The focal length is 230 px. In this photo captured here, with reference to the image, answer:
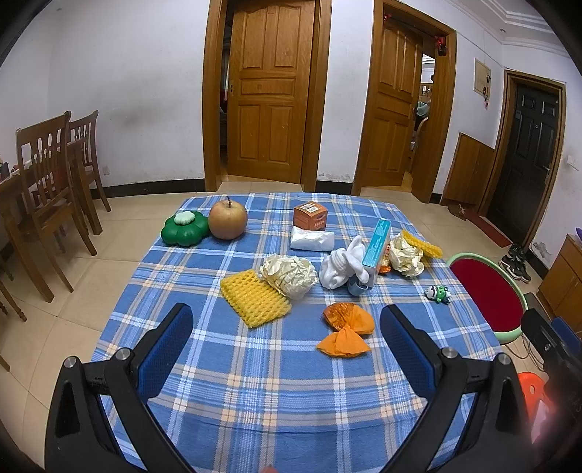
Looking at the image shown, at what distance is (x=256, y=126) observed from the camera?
6.397 feet

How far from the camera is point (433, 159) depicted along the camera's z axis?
6.310 ft

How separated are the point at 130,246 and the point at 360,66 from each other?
216.7cm

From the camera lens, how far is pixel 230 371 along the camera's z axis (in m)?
0.188

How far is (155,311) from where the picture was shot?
23.3cm

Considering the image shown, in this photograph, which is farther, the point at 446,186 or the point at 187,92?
the point at 446,186

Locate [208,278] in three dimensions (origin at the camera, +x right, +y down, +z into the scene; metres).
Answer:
(-0.115, 0.058, 0.295)

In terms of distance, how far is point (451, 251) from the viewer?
1401mm

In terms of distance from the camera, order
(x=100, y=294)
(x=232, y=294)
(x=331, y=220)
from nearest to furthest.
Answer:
(x=232, y=294)
(x=331, y=220)
(x=100, y=294)

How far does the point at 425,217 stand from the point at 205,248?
6.757 ft

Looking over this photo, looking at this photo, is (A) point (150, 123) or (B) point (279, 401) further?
(A) point (150, 123)

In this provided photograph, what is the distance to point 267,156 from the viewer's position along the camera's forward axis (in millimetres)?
2086

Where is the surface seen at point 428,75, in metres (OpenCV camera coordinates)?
(1.905, -2.244, 2.074)

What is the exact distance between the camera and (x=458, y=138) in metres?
1.732

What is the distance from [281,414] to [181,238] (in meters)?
0.298

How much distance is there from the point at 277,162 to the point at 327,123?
0.650 metres

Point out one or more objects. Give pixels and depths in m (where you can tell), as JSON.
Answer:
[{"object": "apple", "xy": [227, 220], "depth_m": 0.348}, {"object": "white packet", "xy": [312, 240], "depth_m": 0.359}, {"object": "crumpled cream paper ball", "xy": [289, 275], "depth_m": 0.256}, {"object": "green flower-shaped container", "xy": [185, 227], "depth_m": 0.352}, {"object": "yellow foam net", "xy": [254, 297]}, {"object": "orange box", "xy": [310, 215], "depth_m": 0.372}]

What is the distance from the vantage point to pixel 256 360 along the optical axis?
20.3 centimetres
